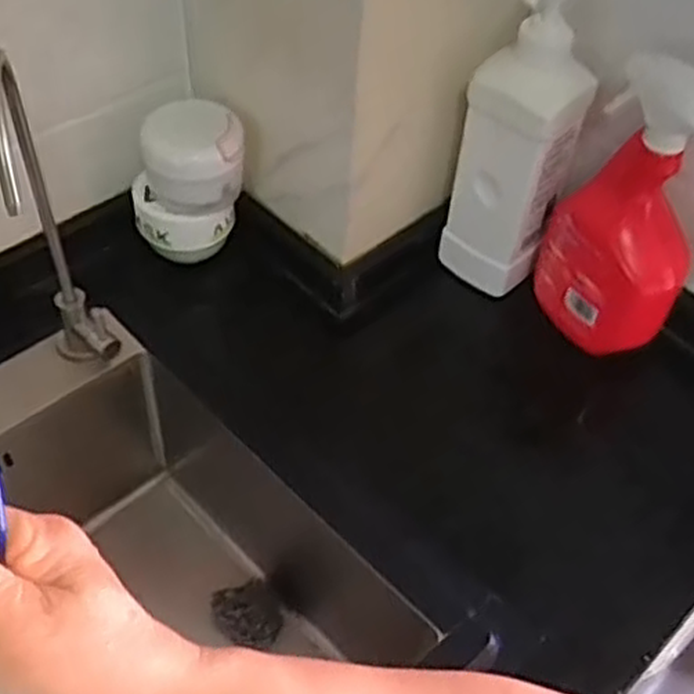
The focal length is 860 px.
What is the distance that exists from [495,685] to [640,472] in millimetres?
366

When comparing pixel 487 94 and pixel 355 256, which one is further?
pixel 355 256

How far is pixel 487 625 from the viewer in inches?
23.06

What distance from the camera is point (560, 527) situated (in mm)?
646

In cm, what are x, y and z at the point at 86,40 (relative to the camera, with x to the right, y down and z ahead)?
(-20.6, -24.2, 68.8)

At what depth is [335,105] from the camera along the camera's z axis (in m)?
0.65

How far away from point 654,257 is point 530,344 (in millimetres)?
126

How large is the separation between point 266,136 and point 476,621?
16.79 inches

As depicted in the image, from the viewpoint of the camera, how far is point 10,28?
65.3 cm

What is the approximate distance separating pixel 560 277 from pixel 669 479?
0.19 metres

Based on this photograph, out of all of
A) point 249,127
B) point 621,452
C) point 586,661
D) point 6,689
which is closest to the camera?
point 6,689

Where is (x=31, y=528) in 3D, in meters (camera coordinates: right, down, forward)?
(-0.108, 0.062, 0.294)

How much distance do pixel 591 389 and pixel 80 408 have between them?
0.52 metres

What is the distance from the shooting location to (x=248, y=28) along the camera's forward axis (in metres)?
0.68

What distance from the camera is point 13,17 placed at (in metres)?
0.65

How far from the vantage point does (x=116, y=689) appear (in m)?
0.28

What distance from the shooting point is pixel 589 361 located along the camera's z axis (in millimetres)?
719

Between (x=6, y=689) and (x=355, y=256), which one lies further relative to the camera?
(x=355, y=256)

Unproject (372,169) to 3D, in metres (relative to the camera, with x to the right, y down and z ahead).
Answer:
(0.021, -0.143, 0.695)

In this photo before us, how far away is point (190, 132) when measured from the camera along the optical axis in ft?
2.34

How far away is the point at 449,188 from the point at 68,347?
35.1cm

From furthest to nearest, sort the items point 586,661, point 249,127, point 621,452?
point 249,127, point 621,452, point 586,661
